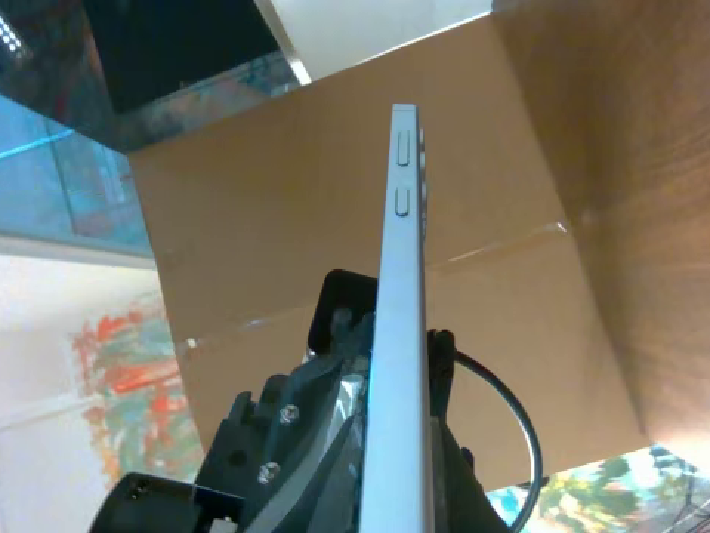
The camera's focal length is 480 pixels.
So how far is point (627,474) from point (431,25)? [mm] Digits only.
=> 2340
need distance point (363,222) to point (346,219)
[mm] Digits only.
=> 31
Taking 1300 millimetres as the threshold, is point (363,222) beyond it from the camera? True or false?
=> False.
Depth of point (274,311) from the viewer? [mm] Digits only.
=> 903
